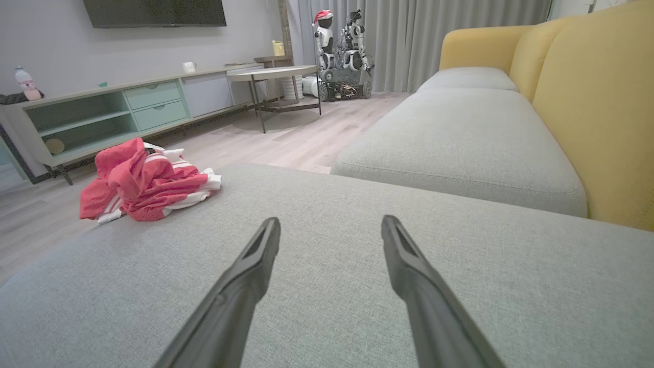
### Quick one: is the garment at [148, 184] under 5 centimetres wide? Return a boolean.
false

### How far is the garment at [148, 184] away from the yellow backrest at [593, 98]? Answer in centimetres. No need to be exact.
96 centimetres

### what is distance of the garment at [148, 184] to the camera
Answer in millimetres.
399 millimetres

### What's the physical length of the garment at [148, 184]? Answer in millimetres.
209 millimetres

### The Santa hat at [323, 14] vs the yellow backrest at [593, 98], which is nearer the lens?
the yellow backrest

